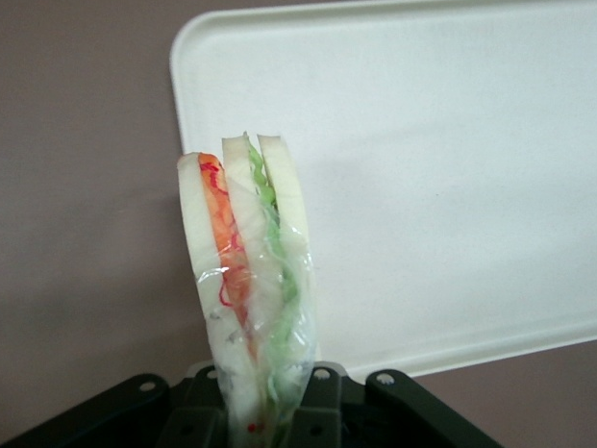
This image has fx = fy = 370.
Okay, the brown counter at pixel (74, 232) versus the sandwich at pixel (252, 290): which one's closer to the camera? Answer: sandwich
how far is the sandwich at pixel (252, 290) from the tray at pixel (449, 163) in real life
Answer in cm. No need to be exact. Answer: 22
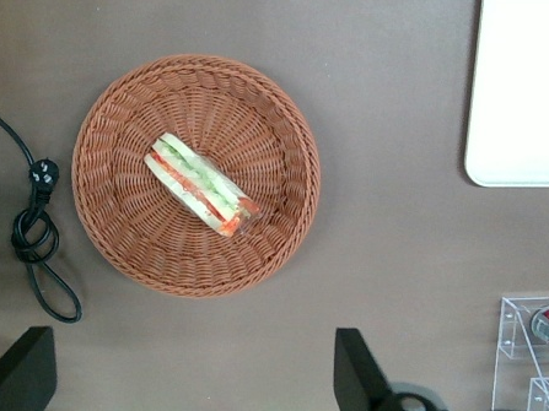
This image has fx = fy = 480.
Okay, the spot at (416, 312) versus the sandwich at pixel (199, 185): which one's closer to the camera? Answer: sandwich at pixel (199, 185)
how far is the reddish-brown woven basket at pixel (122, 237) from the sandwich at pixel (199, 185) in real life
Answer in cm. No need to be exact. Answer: 15
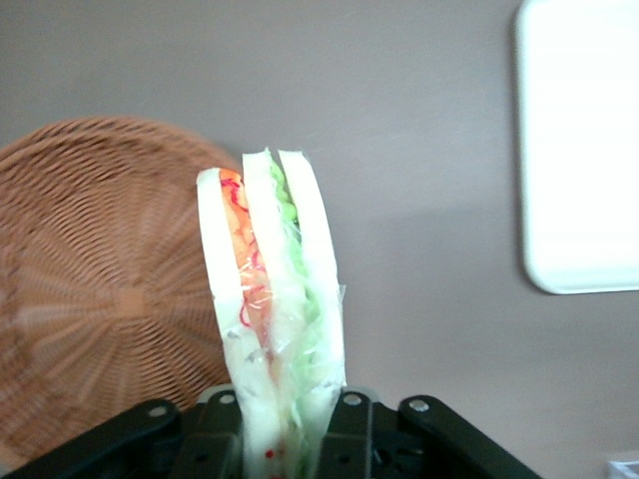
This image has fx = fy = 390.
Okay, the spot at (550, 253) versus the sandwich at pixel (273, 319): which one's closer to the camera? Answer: sandwich at pixel (273, 319)
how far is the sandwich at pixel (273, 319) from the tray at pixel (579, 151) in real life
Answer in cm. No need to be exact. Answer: 34
